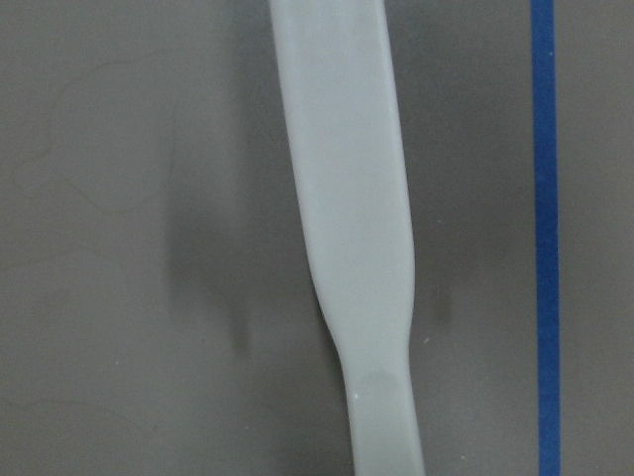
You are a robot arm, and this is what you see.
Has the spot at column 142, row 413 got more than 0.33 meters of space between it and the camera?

No

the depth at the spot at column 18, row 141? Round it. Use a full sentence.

The spot at column 18, row 141 sits 0.22 meters from the camera.

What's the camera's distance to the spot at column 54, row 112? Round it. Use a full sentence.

The photo places the spot at column 54, row 112 at a depth of 0.22 meters.

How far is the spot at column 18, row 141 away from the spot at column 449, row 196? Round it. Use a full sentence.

From the spot at column 18, row 141 to the spot at column 449, row 196 it is 0.20 meters.

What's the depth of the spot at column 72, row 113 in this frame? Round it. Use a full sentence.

Measured from the camera, the spot at column 72, row 113 is 0.21 meters away.

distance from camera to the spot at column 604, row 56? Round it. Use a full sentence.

Relative to the camera, the spot at column 604, row 56 sits at a depth of 0.20 meters.

